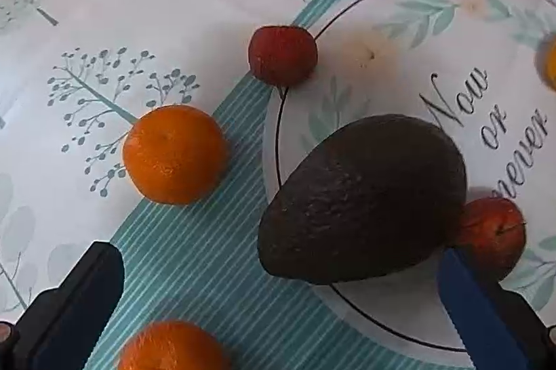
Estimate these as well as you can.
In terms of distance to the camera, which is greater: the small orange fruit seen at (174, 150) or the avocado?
small orange fruit
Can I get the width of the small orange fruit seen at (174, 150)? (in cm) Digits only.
4.4
